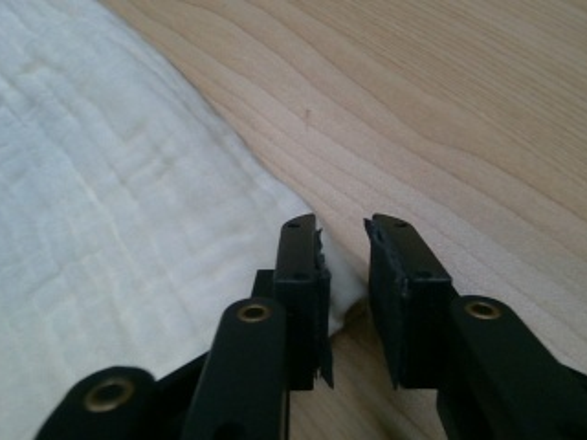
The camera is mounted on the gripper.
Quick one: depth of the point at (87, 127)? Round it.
about 15 cm
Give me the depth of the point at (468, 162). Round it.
about 13 cm
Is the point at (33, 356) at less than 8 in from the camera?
yes
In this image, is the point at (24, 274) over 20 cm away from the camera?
no
